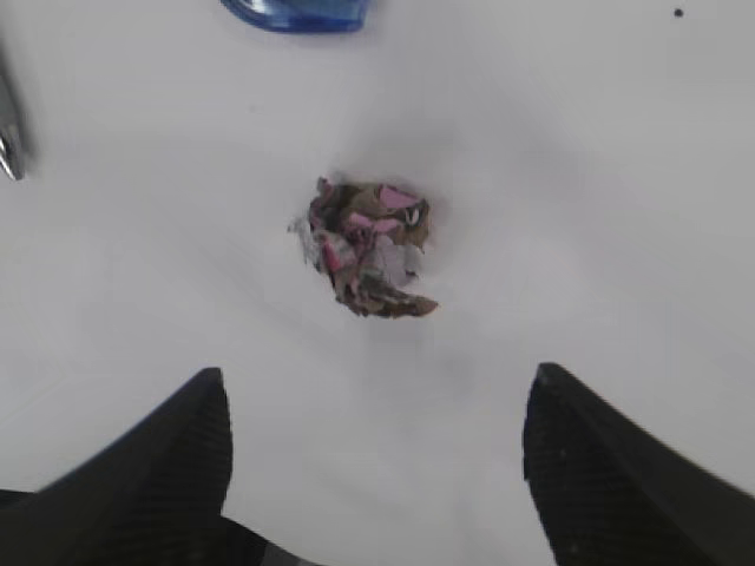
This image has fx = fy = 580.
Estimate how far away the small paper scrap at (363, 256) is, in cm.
17.0
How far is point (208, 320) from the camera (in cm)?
19.8
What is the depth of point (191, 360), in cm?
20.4
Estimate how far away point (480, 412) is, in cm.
20.3
